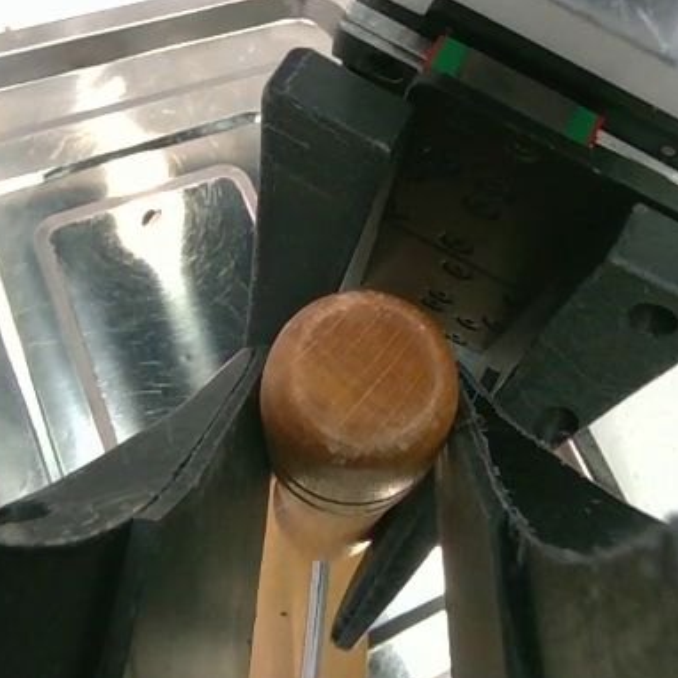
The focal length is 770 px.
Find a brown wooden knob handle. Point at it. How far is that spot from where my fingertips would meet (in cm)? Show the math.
Where the fingertips would meet: pixel (357, 374), depth: about 14.9 cm
Brown wooden knob handle: pixel (359, 370), depth: about 10.3 cm
Forward = object depth - fingertip depth = 10.3 - 14.9 = -4.6 cm
Right of the fingertips: about 0.2 cm
Down from the fingertips: about -0.6 cm
Distance = sqrt(forward^2 + right^2 + down^2) = sqrt((-4.6)^2 + 0.2^2 + (-0.6)^2) = 4.6 cm
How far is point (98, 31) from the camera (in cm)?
34.7
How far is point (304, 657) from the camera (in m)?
0.18
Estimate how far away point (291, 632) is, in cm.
17.8
